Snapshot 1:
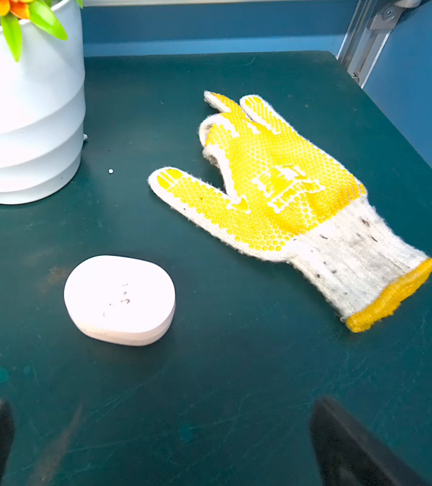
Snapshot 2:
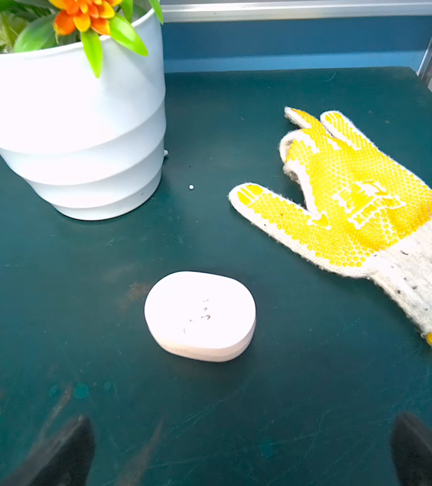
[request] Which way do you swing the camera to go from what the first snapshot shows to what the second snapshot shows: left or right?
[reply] Left
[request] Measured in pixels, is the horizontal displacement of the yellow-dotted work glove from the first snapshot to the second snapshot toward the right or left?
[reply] Right
